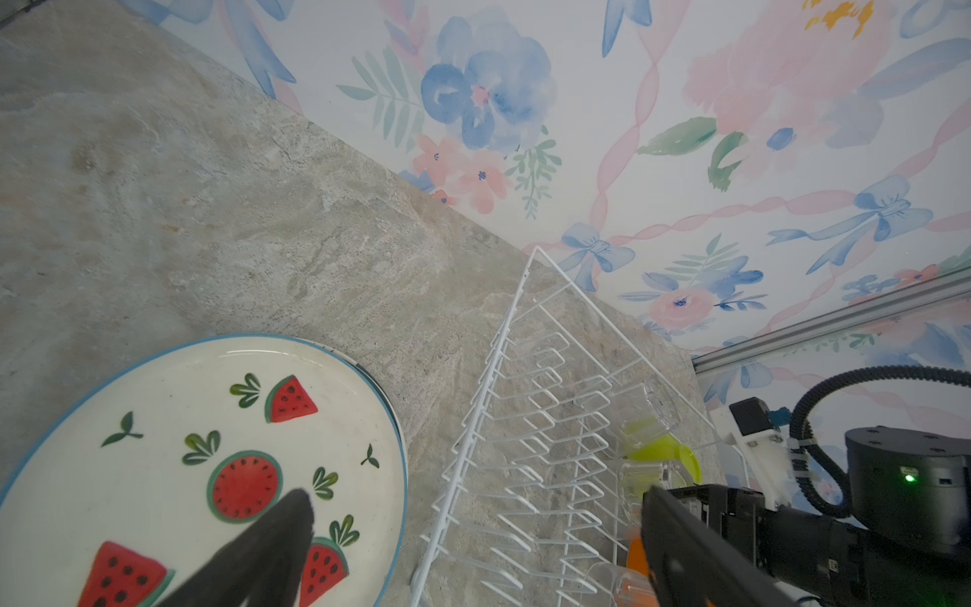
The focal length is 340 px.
1. Given the wrist camera frame, should the end effector be moved up or down to point directly at the dish rack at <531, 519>?
Down.
2. What's the approach distance from the fingertips to the dish rack?
About 0.180 m.
3. What is the remaining forward travel for the fingers to reach the fruit-printed plate at <244, 418>?
About 0.122 m.
4. What's the sideways correction so the jaws line up with the dish rack?
0.063 m right.
5. Which way, and how far, should the hand shift sideways to be centered on the fruit-printed plate at <244, 418>?
0.161 m left.
